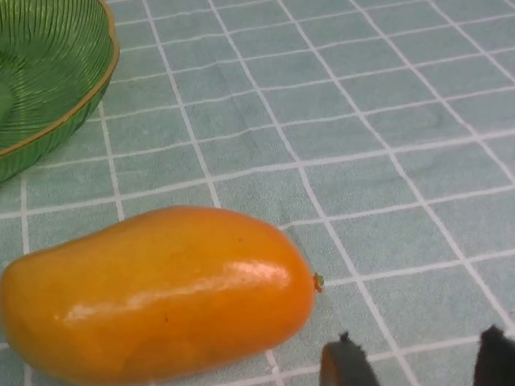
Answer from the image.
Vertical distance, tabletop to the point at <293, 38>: 0.000 m
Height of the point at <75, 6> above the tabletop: 0.034 m
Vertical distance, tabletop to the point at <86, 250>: 0.048 m
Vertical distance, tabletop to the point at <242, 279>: 0.044 m
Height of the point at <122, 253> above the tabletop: 0.050 m
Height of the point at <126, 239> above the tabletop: 0.049 m
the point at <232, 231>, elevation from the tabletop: 0.049 m
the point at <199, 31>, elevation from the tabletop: 0.000 m
